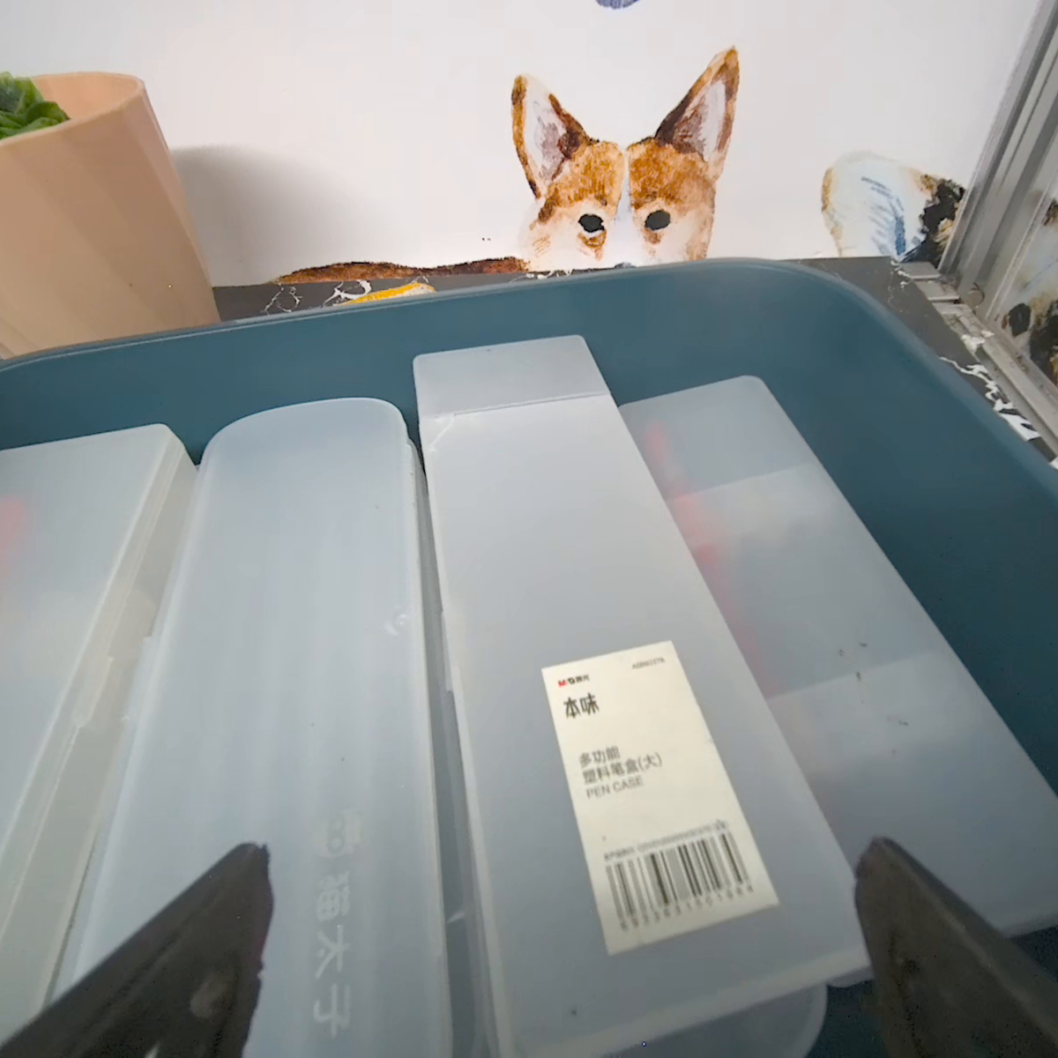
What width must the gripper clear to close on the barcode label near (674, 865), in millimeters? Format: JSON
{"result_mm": 32}
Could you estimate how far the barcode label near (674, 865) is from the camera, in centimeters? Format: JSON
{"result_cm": 11.2}
